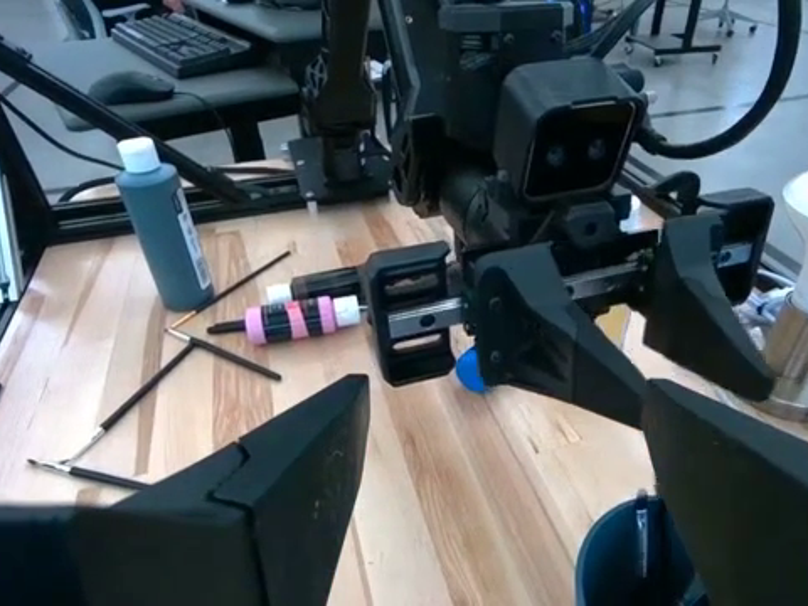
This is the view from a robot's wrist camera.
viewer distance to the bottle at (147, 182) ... 46 centimetres
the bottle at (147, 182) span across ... 5 centimetres
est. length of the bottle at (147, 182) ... 16 centimetres
